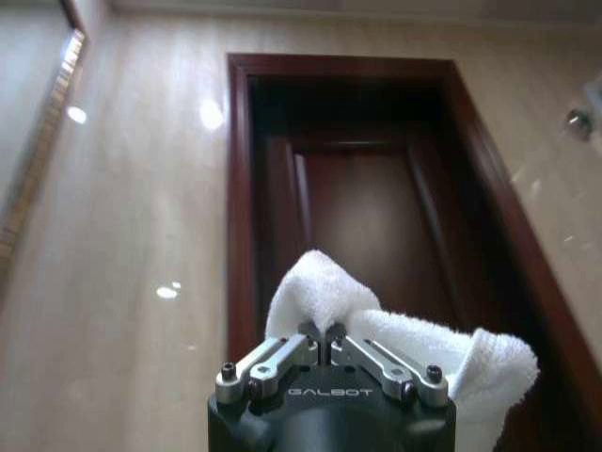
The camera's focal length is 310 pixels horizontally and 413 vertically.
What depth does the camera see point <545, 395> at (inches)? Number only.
28.1
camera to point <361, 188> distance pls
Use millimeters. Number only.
981
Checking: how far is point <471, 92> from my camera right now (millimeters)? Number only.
1068
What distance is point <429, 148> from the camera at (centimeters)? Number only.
107.5
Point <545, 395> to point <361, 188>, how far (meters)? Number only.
0.615
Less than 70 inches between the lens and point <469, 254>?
Yes.
